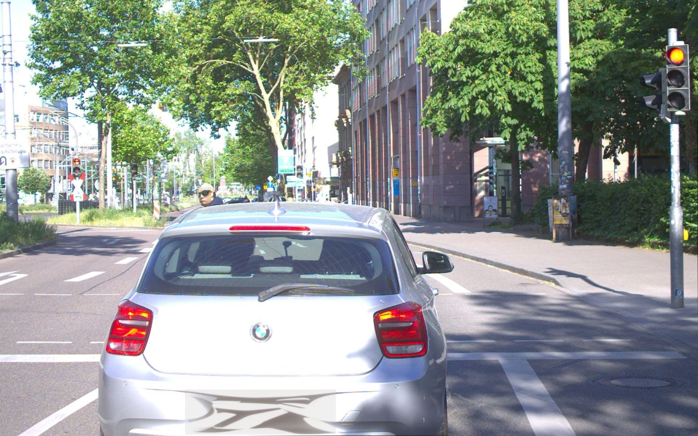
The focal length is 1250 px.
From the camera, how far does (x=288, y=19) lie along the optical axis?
261 feet

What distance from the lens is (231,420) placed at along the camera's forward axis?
5717 mm

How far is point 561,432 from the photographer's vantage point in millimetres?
7749

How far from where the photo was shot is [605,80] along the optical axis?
119 feet

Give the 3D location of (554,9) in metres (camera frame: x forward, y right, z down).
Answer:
(36.12, 6.03, -5.89)

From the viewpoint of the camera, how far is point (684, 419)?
27.2 feet

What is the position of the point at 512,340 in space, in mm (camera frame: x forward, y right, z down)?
(12824, 1711, 1300)

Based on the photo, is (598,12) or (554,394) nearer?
(554,394)

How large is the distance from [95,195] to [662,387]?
49935 millimetres

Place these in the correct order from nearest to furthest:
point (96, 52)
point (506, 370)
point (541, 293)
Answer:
point (506, 370)
point (541, 293)
point (96, 52)

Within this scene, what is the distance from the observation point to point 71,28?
5787 cm

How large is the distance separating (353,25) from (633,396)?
6901 centimetres

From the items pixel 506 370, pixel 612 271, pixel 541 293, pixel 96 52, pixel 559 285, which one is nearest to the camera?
pixel 506 370

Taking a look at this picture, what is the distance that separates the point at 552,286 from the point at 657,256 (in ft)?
20.9

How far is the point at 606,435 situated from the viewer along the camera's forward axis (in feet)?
25.0

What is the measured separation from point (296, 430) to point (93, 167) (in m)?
52.9

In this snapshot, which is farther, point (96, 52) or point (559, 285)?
point (96, 52)

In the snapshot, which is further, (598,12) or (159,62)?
(159,62)

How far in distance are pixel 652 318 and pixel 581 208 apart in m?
19.4

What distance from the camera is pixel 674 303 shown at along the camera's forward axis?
1660 centimetres

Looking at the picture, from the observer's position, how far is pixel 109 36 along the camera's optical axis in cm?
5990

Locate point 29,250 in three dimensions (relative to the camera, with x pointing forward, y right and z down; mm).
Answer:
(30262, -7716, 879)

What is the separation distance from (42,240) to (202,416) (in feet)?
95.1
